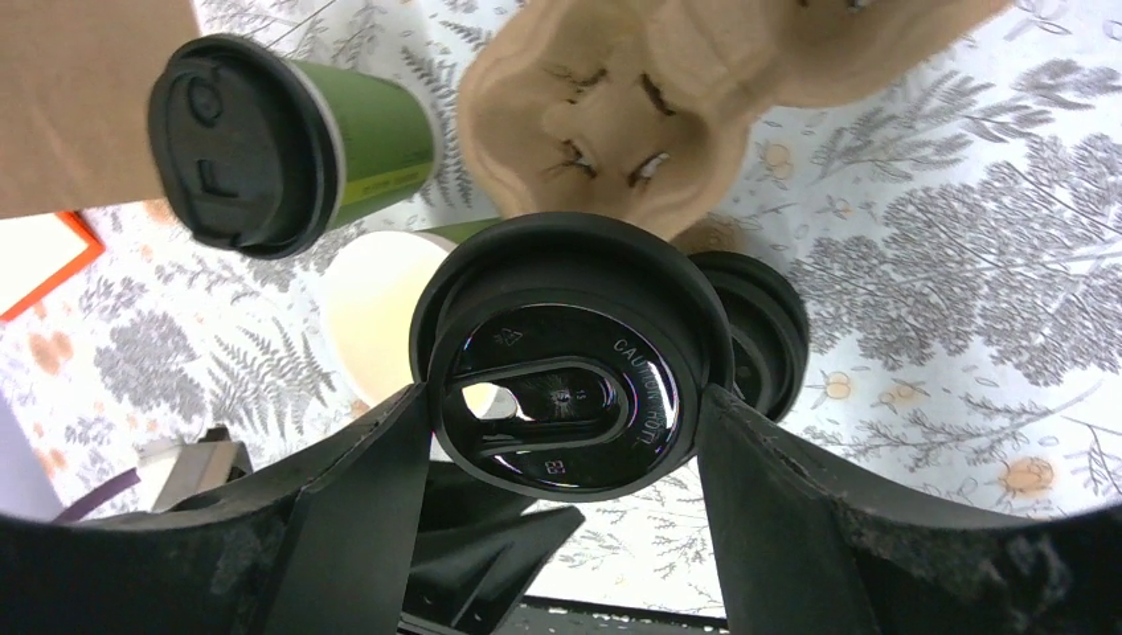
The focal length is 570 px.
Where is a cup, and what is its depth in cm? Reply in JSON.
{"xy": [294, 142], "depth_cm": 21.8}
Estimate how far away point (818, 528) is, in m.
0.072
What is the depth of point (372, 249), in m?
0.230
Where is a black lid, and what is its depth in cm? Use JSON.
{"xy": [240, 139], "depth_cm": 21.8}
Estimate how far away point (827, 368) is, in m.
0.287
